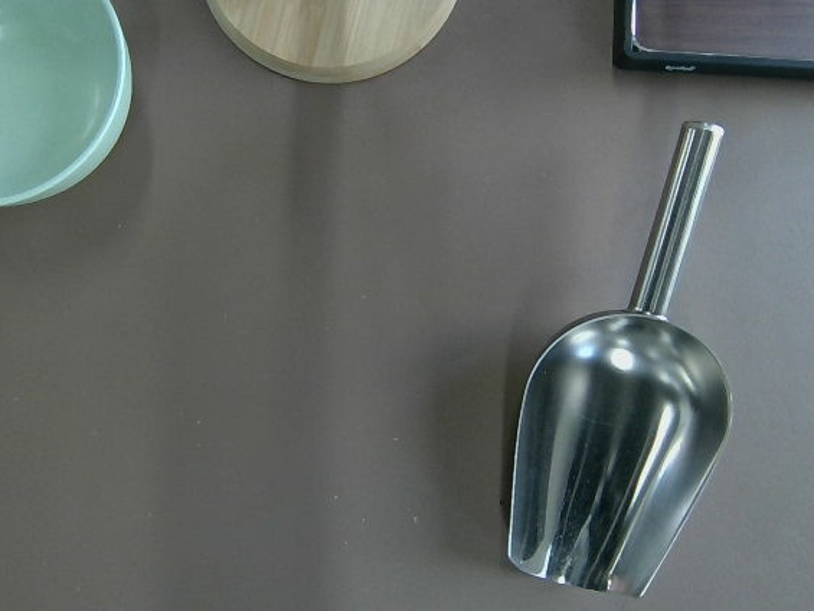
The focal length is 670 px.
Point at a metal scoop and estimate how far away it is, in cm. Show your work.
Pixel: (624, 409)
Edge pixels: (567, 327), (728, 391)
Size in pixels = sqrt((728 - 567)^2 + (391 - 327)^2) = 173 px
True size ≈ 7.9 cm
Depth = focal length * true size / size in pixels = 670 * 7.9 / 173 = 30.6 cm
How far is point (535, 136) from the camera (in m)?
0.369
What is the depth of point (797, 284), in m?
0.359
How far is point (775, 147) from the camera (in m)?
0.366
